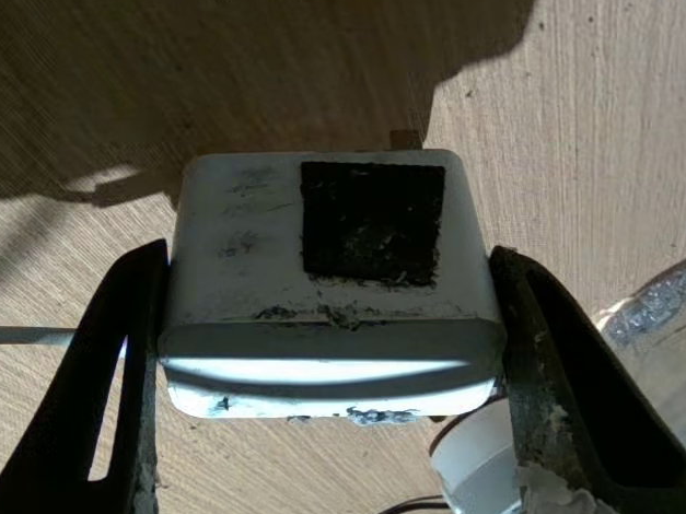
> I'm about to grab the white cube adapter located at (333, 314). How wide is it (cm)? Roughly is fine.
I'd say 5 centimeters.
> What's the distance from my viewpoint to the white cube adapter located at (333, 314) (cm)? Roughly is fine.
It's 11 centimeters away.
